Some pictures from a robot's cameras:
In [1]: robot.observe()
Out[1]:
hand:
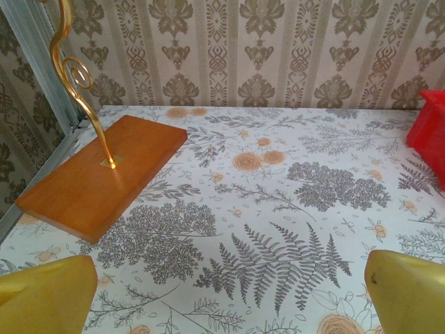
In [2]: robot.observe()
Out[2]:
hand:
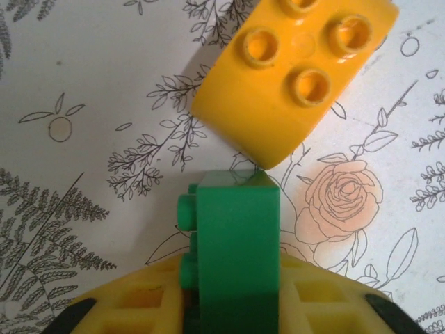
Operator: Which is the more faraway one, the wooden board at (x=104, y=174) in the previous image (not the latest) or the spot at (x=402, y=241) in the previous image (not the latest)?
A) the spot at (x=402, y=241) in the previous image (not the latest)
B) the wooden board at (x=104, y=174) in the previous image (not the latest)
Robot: B
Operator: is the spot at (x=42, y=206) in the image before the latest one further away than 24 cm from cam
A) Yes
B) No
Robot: A
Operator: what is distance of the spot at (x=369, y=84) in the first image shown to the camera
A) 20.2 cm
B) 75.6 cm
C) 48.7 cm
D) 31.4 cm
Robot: C
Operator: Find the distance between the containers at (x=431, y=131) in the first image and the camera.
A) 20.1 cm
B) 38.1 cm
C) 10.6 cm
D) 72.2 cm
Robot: B
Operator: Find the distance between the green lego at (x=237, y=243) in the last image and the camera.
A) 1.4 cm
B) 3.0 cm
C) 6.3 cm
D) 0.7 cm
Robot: C
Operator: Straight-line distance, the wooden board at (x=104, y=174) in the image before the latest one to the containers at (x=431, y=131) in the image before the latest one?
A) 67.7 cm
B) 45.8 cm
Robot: B
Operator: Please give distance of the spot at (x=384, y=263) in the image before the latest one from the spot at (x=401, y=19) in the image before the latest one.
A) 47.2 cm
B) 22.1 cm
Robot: A
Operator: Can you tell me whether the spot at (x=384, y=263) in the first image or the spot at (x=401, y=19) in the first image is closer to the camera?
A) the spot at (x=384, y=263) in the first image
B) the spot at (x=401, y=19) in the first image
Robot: A
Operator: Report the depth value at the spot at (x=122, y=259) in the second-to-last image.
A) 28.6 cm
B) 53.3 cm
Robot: A
